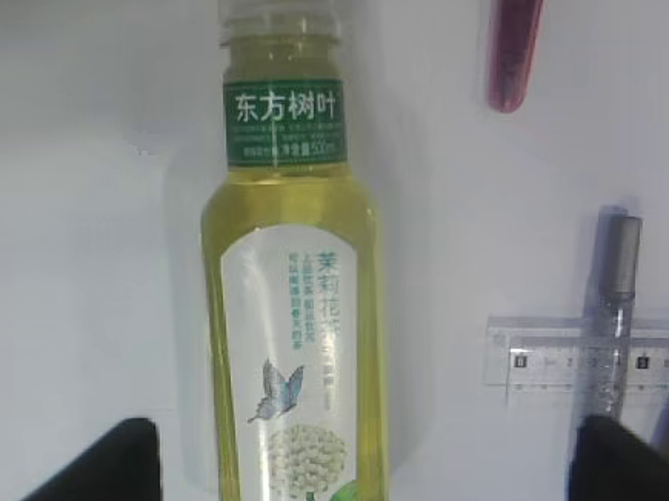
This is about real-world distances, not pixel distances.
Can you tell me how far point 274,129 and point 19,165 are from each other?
0.108 metres

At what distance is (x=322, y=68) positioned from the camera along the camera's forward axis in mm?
244

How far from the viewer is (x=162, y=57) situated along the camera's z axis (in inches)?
11.21

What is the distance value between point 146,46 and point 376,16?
8.6 centimetres

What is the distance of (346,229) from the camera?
0.241 m

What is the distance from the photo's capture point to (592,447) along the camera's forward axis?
4.21 inches

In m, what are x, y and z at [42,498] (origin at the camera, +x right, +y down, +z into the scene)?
(-0.035, 0.030, 0.092)

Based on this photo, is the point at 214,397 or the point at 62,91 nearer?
the point at 214,397

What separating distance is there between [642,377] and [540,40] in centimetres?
14.2

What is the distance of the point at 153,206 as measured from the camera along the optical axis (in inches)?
11.53

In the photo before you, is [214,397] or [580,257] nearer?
[214,397]

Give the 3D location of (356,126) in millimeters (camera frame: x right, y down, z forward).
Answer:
(8, -48, 293)

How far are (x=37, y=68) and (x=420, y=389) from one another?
19.2 centimetres

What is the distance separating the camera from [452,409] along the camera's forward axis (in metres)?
0.314

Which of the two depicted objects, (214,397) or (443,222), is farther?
(443,222)

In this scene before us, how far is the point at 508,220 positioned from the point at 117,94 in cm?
15.8

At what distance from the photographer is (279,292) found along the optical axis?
0.785 feet

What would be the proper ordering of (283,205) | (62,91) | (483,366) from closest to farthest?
(283,205), (62,91), (483,366)

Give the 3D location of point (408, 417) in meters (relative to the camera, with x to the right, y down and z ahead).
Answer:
(0.031, 0.070, 0.313)

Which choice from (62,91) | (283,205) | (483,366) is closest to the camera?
(283,205)

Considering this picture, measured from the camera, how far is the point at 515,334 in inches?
12.19

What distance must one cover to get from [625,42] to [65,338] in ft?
0.808

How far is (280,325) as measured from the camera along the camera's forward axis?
0.241 m
